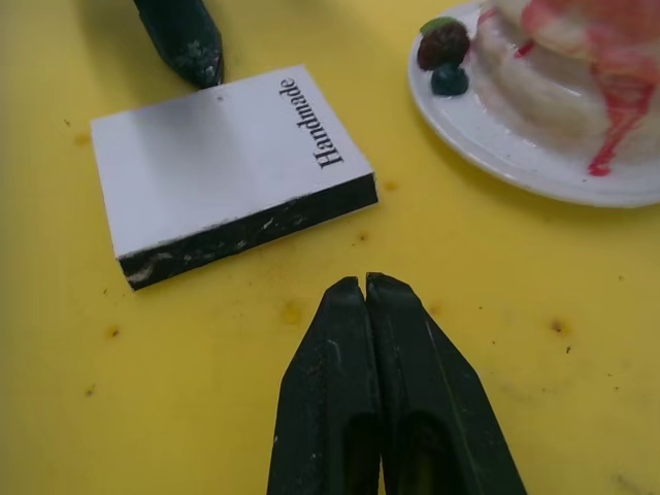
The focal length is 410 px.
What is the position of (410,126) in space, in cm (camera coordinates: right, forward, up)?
(3.2, 16.1, 4.8)

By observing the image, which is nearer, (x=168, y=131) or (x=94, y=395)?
(x=94, y=395)

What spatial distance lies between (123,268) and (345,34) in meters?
0.148

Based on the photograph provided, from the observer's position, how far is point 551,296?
0.405 ft

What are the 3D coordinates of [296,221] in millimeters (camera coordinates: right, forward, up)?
(-12, 134, 8)

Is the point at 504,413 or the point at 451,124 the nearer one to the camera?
the point at 504,413

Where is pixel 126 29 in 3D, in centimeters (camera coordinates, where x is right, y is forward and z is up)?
(-10.1, 19.5, 10.6)

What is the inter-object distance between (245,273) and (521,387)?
0.087 meters

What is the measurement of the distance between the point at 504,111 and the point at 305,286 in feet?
0.306

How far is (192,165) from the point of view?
0.456 ft

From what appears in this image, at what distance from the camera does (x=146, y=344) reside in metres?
0.116

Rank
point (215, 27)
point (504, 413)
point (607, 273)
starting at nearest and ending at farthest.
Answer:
1. point (504, 413)
2. point (607, 273)
3. point (215, 27)

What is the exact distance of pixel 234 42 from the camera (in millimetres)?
189

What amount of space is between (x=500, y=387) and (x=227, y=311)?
0.081 meters

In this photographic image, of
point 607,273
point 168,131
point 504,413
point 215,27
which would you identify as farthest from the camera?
point 215,27

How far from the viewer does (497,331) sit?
118 mm

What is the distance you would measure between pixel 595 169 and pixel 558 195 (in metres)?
0.016

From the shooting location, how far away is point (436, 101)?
0.153m

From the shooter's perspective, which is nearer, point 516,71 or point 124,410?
point 124,410

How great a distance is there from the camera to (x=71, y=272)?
129 mm

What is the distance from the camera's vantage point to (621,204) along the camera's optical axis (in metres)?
0.130

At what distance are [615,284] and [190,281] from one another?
13.5 cm

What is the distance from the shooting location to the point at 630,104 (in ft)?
0.388
